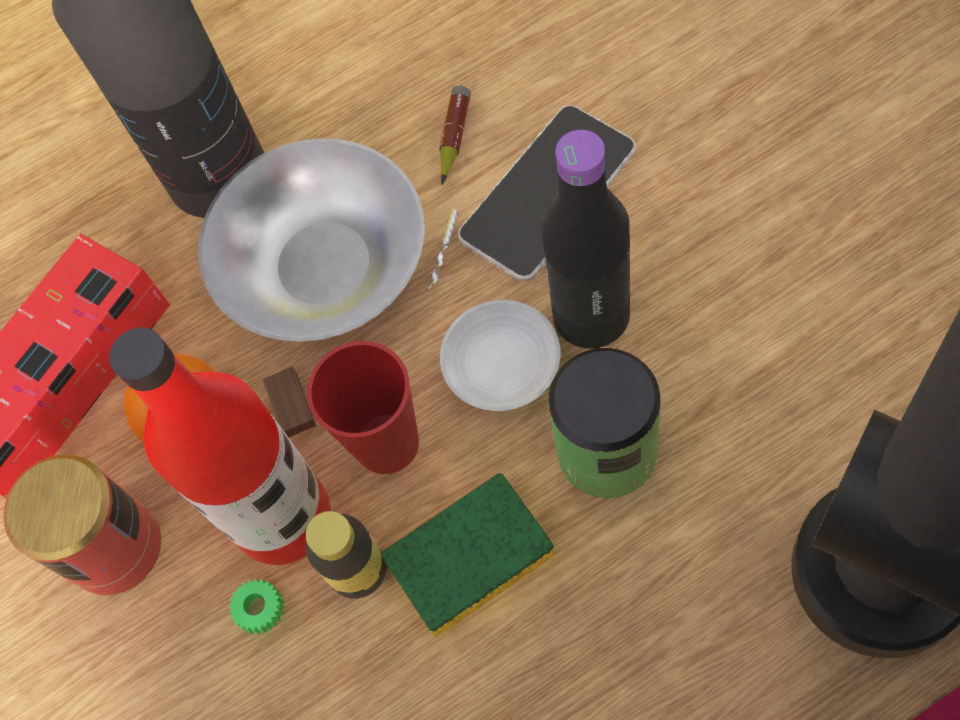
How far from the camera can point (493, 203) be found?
1020mm

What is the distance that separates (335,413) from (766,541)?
0.320 m

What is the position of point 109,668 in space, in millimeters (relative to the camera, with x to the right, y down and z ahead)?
(-267, 223, 910)

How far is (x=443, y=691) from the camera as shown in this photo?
87.8cm

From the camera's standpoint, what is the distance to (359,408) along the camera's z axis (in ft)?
3.080

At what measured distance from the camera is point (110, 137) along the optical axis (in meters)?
1.098

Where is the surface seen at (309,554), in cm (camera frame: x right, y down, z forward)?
(-11.5, 13.2, 85.3)

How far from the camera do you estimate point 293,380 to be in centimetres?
97.1

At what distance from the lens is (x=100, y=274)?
3.176 feet

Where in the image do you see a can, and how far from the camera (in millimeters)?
(605, 421), 827 millimeters

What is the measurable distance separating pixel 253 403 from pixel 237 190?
0.990ft

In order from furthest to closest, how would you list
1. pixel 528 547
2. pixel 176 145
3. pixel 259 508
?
pixel 176 145, pixel 528 547, pixel 259 508

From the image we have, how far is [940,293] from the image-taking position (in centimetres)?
95.5

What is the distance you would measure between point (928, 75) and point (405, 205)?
44.1 cm

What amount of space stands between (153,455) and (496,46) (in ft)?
1.688

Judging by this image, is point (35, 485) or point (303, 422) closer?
point (35, 485)

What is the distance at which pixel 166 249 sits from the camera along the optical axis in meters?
1.047

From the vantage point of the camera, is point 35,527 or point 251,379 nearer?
point 35,527
